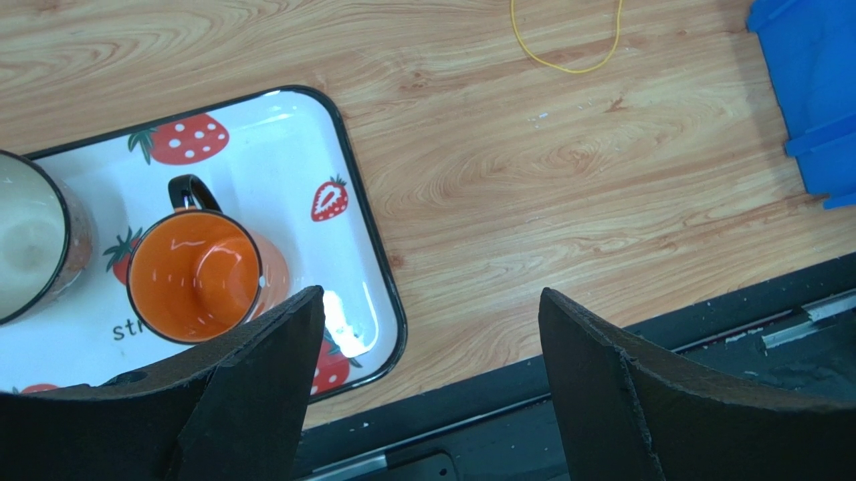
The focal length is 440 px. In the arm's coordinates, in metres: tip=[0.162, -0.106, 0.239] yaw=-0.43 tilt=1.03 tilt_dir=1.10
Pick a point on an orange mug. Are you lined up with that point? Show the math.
Orange mug: pixel (196, 276)
Going straight down, the gripper lands at: (412, 307)
Gap right in the picture ≈ -0.180 m
Gap up in the picture ≈ 0.022 m
Picture right, in the arm's axes = (cos(yaw), sin(yaw)) = (cos(-0.43), sin(-0.43)) = (0.909, -0.417)
Picture up, in the arm's axes = (-sin(yaw), cos(yaw)) = (0.417, 0.909)
Move = gap right × picture right + gap up × picture up = -0.180 × (0.909, -0.417) + 0.022 × (0.417, 0.909) = (-0.154, 0.095) m
Target = tip + move = (0.162, -0.106) + (-0.154, 0.095) = (0.008, -0.011) m
Distance to move = √((-0.154)² + 0.095²) = 0.181 m
Lined up (within 0.02 m)? 0.181 ≥ 0.02, so no
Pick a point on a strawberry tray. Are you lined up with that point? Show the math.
Strawberry tray: pixel (367, 216)
Going straight down, the gripper lands at: (412, 307)
Gap right in the picture ≈ -0.041 m
Gap up in the picture ≈ 0.077 m
Picture right, in the arm's axes = (cos(yaw), sin(yaw)) = (cos(-0.43), sin(-0.43)) = (0.909, -0.417)
Picture up, in the arm's axes = (-sin(yaw), cos(yaw)) = (0.417, 0.909)
Move = gap right × picture right + gap up × picture up = -0.041 × (0.909, -0.417) + 0.077 × (0.417, 0.909) = (-0.005, 0.087) m
Target = tip + move = (0.162, -0.106) + (-0.005, 0.087) = (0.157, -0.019) m
Distance to move = √((-0.005)² + 0.087²) = 0.087 m
Lined up (within 0.02 m)? 0.087 ≥ 0.02, so no
